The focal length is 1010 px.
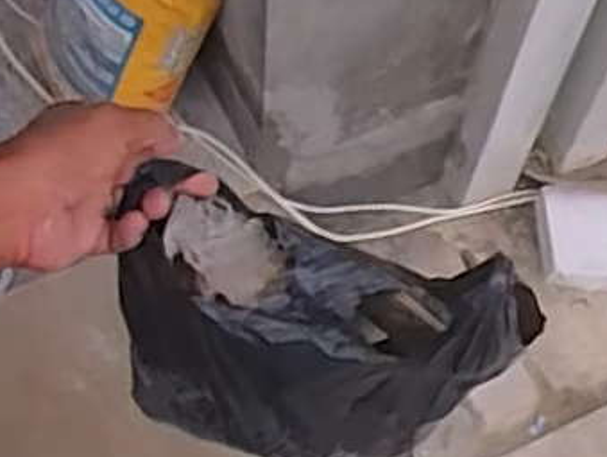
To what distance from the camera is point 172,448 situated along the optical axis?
138.3 cm

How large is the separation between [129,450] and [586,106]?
2.867ft

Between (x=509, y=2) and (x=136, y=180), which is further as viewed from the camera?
(x=509, y=2)

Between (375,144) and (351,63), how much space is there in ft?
0.694

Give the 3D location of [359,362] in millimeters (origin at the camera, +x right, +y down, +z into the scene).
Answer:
(36, 86, 644)

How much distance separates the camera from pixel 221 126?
5.308 feet

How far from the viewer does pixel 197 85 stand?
61.62 inches

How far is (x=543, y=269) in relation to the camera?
162.3cm

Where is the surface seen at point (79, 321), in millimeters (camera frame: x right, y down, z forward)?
(-306, 128, 1405)

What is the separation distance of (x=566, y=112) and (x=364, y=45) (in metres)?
0.473

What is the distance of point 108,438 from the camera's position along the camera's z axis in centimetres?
136.7

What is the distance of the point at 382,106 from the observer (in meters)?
1.462

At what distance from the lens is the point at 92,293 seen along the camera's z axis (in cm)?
141.6

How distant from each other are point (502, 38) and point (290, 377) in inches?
36.23

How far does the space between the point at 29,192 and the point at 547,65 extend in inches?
42.15

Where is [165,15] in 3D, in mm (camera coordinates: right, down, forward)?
(-176, -272, 1320)

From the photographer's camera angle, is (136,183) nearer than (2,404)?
Yes

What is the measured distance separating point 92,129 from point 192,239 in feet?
0.547

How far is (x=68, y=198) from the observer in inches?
20.46

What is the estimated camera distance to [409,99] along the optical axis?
148.3 cm
